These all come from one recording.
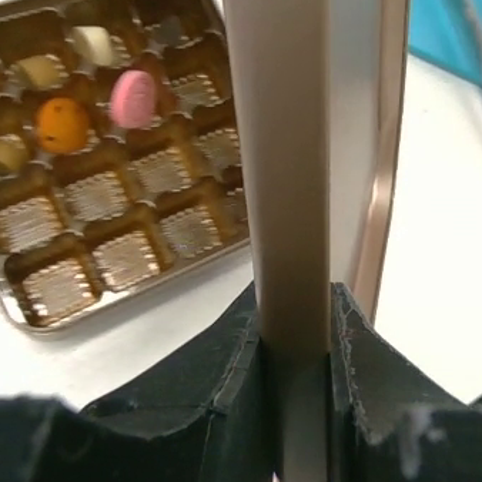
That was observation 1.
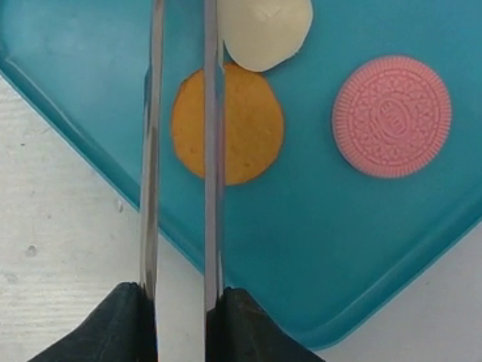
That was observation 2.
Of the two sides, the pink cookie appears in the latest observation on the right.
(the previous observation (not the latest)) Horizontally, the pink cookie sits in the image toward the left.
